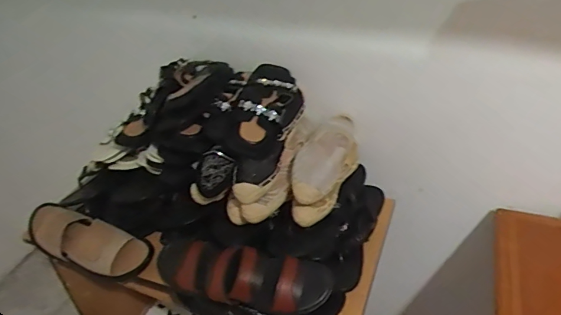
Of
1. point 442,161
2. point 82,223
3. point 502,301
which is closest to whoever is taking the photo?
point 502,301

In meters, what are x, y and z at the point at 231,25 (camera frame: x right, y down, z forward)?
(-0.114, -0.304, 1.039)

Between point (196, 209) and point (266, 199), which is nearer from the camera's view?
point (266, 199)

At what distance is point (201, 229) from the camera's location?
95.3 cm

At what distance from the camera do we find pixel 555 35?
0.84m

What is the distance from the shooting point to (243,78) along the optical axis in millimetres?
981

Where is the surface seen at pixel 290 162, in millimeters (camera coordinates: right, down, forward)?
(21, 10, 907)

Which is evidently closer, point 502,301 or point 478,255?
point 502,301

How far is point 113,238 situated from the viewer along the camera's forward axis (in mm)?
895

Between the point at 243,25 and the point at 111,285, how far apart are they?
2.470 feet

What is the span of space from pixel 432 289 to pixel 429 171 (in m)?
0.47

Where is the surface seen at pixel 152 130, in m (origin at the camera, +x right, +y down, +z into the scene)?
(-0.253, -0.053, 0.892)

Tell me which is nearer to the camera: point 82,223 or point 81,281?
point 82,223

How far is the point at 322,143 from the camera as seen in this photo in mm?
861

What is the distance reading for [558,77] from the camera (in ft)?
2.90

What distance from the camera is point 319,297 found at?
0.79 m

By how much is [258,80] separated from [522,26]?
0.52 metres

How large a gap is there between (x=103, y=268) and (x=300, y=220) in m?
0.39

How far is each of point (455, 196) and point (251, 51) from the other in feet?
1.97

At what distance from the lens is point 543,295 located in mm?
811

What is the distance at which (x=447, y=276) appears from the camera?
1.36 metres

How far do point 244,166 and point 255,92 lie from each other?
0.15m

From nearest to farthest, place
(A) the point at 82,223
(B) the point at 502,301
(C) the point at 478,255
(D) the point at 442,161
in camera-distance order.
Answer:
(B) the point at 502,301 → (A) the point at 82,223 → (D) the point at 442,161 → (C) the point at 478,255
